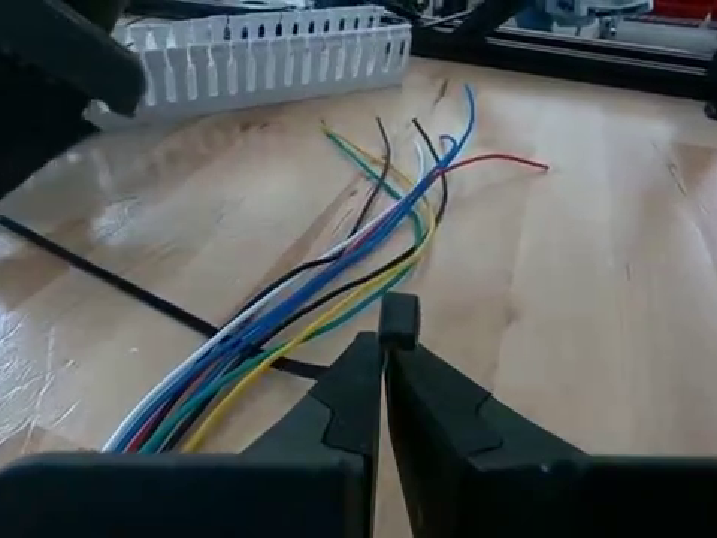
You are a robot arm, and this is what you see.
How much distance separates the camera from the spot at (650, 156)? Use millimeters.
340 millimeters

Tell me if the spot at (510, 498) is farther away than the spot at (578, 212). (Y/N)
N

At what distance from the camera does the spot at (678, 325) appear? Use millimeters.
208 millimeters

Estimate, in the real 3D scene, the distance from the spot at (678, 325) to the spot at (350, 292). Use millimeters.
139 millimeters

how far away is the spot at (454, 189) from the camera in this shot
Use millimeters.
286 millimeters

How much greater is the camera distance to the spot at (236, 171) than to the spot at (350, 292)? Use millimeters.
76 millimeters

